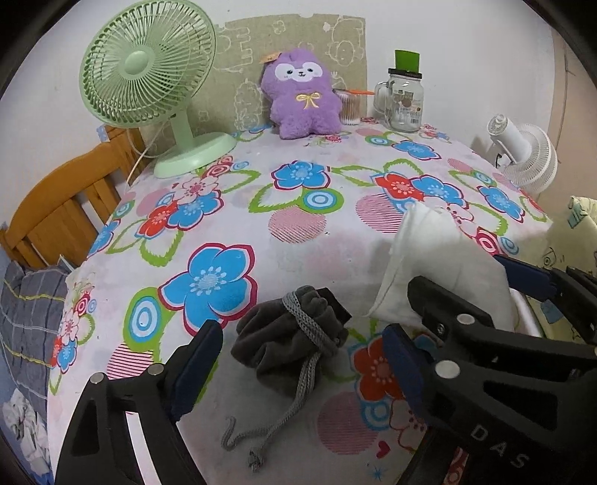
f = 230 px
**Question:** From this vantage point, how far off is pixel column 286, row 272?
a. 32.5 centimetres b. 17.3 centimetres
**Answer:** b

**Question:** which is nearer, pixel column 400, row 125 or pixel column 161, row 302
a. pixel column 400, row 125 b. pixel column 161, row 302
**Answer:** b

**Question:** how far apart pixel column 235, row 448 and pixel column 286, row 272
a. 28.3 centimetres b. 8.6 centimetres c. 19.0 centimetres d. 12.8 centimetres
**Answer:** d

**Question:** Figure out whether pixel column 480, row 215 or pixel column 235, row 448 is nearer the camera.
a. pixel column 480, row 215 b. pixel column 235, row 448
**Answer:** b

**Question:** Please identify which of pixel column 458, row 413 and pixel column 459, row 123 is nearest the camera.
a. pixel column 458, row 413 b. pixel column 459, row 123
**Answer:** a

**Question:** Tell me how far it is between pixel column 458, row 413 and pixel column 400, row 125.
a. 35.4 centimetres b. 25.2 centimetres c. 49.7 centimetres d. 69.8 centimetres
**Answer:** c

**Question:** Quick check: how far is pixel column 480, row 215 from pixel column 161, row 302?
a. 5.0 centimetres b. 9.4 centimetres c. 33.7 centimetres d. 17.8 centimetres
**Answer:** c

